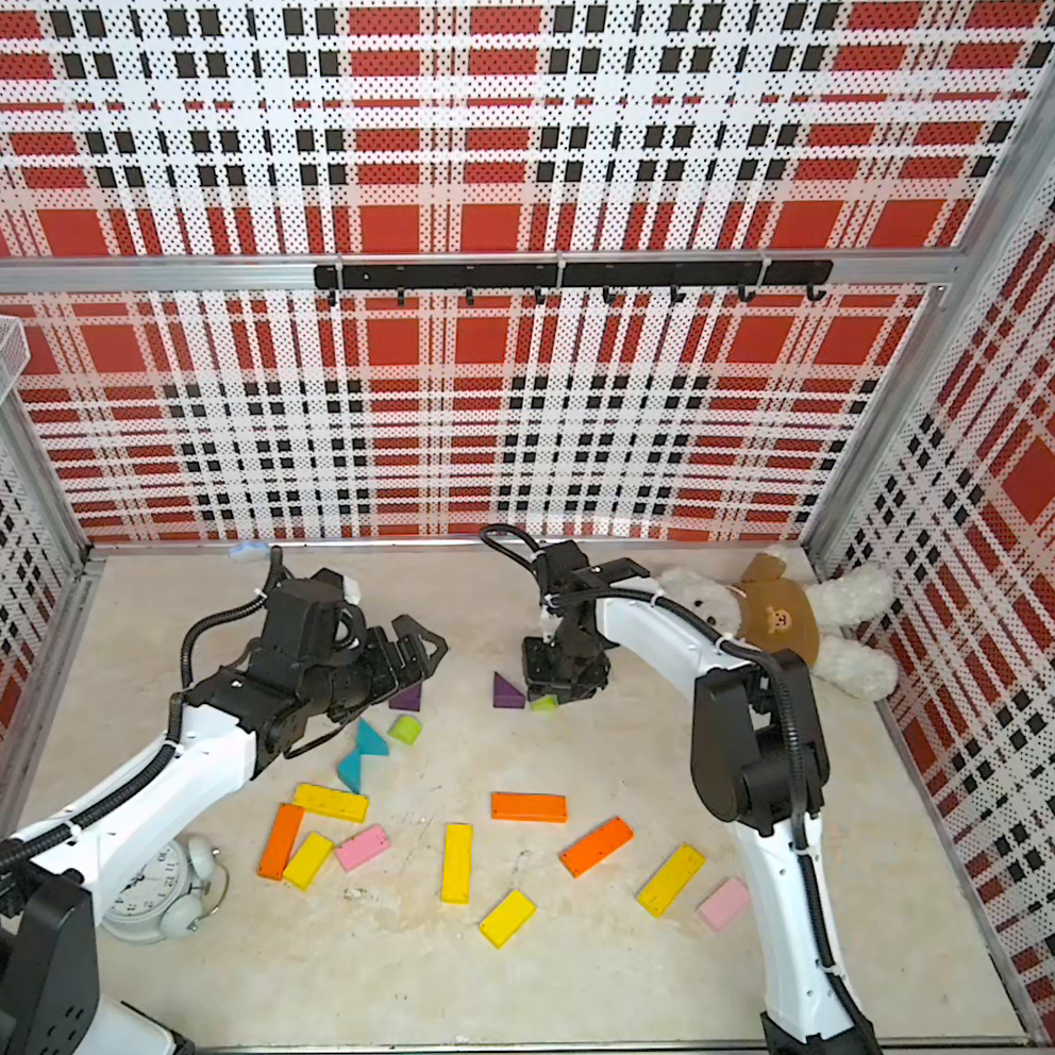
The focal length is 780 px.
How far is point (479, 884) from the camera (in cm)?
89.1
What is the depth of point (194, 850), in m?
0.865
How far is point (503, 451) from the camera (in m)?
1.165
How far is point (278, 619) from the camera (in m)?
0.648
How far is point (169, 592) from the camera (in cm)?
118.9
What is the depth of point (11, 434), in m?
1.059
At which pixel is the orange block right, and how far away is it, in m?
(585, 853), 0.909 m
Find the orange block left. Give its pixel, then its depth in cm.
(286, 825), 93.7 cm
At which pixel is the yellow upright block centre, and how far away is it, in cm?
(457, 890), 87.7 cm
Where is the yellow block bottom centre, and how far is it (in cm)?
(501, 926), 84.6 cm
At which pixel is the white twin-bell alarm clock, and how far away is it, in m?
(176, 889), 0.840 m
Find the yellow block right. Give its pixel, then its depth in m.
(668, 882), 0.885 m
